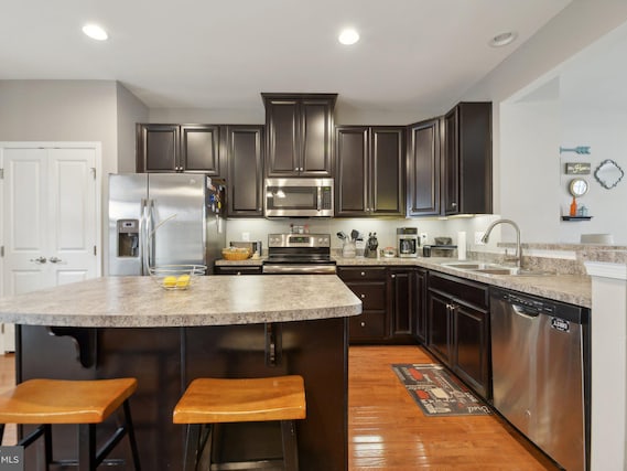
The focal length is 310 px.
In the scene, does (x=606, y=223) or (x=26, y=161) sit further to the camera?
(x=606, y=223)

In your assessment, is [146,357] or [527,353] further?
[527,353]

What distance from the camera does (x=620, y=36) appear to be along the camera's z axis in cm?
198

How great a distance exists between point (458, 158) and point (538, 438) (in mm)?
2326

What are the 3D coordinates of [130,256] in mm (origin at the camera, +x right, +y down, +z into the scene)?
(-1819, 206, 2950)

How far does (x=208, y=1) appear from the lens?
2086 mm

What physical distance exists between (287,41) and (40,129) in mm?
2737

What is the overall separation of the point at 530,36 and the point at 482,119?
27.7 inches

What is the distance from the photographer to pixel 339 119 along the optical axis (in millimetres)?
3990

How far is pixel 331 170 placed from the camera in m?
3.59

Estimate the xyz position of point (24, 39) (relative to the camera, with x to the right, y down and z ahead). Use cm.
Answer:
(-241, -164, 244)

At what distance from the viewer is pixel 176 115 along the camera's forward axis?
3.88 meters

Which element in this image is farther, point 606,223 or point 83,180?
point 606,223

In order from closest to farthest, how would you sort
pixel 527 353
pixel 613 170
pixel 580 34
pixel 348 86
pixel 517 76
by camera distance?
pixel 527 353 < pixel 580 34 < pixel 517 76 < pixel 348 86 < pixel 613 170

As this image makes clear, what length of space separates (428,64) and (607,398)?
2826 mm

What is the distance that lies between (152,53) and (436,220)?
366cm

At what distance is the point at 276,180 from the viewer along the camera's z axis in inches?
138

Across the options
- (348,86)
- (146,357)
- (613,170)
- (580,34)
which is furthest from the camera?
(613,170)

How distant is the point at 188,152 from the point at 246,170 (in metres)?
0.72

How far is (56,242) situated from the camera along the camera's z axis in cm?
306

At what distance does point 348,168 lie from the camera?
3709 millimetres

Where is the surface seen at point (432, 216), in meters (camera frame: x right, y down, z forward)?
(1.32, -0.21, 3.48)

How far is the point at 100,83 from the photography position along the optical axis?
3.10 metres
